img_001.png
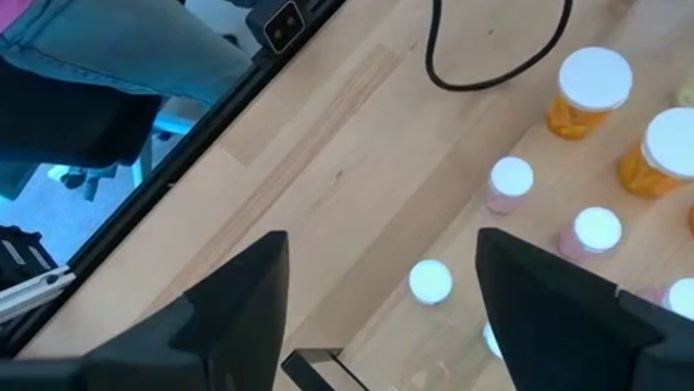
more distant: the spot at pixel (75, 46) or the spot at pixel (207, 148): the spot at pixel (75, 46)
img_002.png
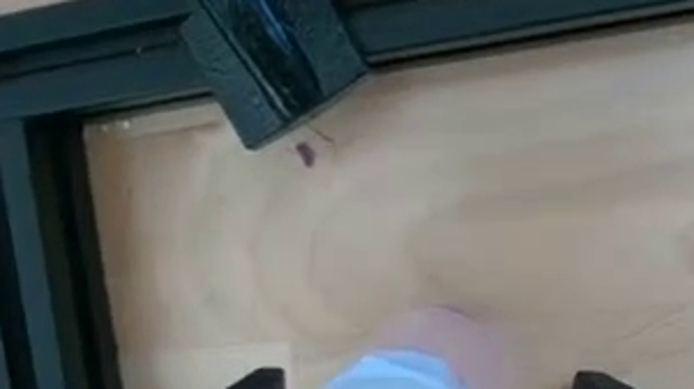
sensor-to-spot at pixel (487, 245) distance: 144 millimeters
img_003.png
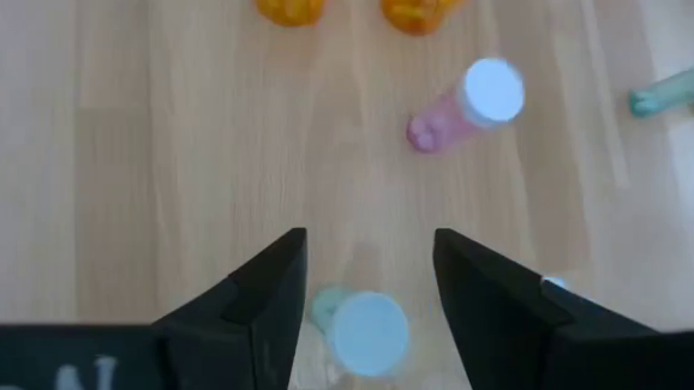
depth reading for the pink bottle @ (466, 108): 155 millimeters
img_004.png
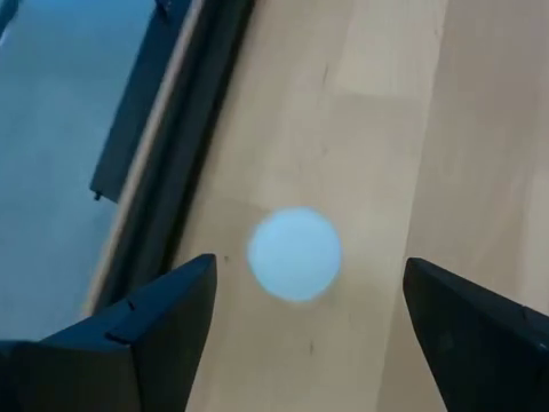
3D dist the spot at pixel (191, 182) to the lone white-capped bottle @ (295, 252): 87 millimeters
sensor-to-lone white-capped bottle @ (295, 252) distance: 106 millimeters
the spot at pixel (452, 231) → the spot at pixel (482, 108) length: 61 millimeters
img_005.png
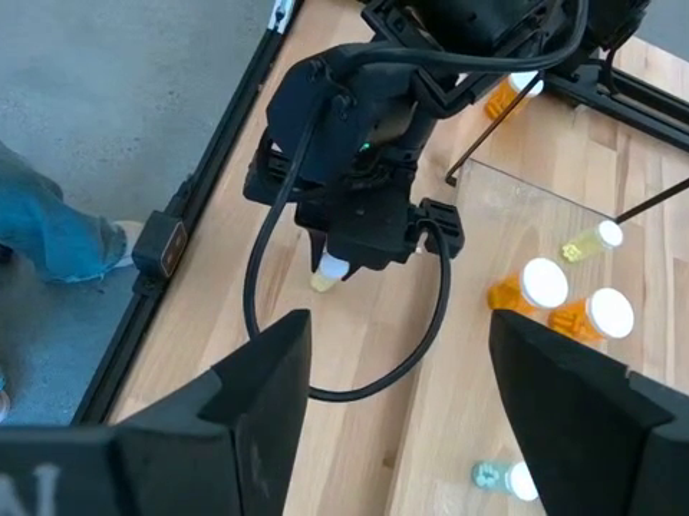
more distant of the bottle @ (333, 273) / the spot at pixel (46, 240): the spot at pixel (46, 240)
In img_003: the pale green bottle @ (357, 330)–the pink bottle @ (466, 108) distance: 94 millimeters
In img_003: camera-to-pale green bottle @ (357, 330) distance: 122 millimeters
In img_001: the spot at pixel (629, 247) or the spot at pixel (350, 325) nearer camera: the spot at pixel (629, 247)
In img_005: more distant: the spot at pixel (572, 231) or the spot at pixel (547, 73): the spot at pixel (547, 73)
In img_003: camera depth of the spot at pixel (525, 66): 291 millimeters
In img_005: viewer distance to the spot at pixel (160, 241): 388 millimeters
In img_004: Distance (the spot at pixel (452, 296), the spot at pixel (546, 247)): 105 millimeters
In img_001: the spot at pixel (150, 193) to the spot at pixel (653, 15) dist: 479 millimeters
